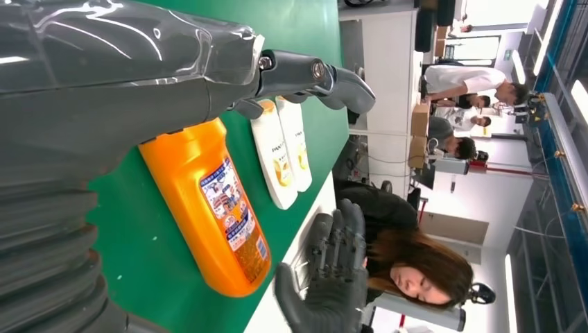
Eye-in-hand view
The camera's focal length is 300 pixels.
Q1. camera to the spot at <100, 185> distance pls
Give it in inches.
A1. Depth: 9.5 inches.

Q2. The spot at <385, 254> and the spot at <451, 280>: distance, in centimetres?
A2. Just about 22.0 centimetres.

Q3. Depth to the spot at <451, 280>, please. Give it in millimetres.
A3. Roughly 972 millimetres from the viewpoint.

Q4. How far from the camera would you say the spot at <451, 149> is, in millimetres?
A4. Approximately 2668 millimetres.

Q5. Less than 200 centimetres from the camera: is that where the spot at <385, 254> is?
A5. yes

